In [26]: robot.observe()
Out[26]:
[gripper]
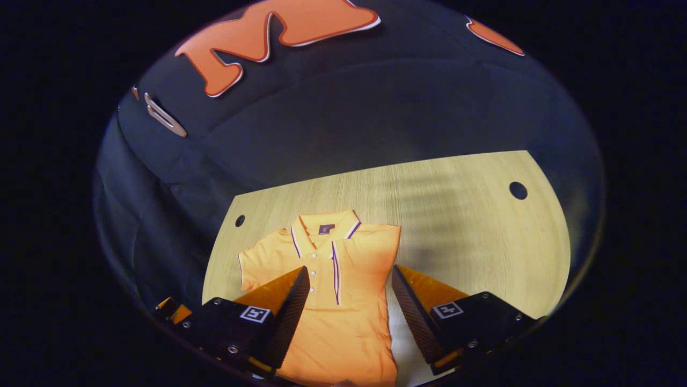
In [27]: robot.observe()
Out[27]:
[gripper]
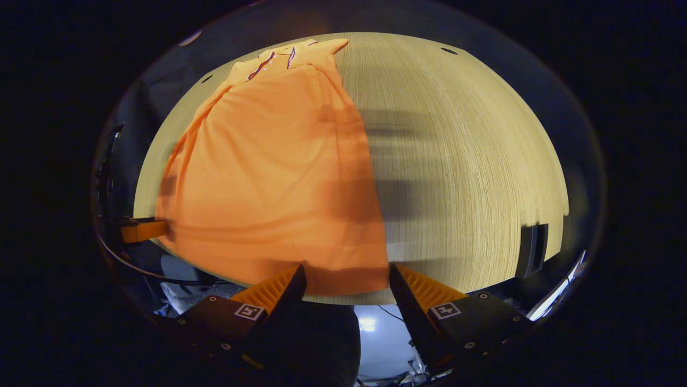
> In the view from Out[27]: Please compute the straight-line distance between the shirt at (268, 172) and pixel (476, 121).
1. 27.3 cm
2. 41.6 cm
1. 27.3 cm
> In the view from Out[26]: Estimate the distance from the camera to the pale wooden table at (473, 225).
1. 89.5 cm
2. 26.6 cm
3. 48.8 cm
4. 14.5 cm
2. 26.6 cm
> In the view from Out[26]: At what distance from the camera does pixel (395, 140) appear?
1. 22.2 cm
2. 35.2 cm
2. 35.2 cm
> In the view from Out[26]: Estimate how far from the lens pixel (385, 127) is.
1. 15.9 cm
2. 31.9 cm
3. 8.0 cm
2. 31.9 cm
